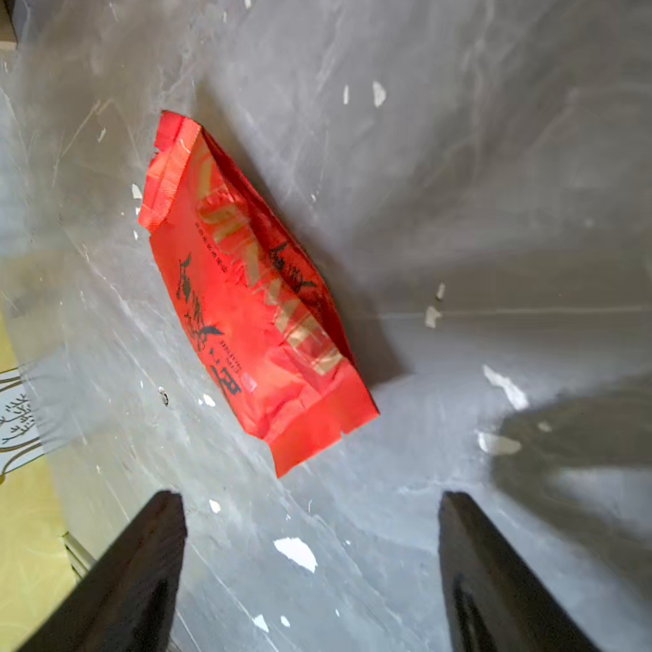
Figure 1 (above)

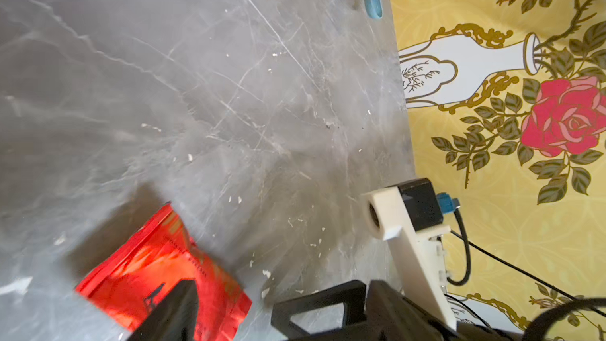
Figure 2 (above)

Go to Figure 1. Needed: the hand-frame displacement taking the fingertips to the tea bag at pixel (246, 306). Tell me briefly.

About 0.7 inches left, 0.8 inches up and 1.8 inches forward.

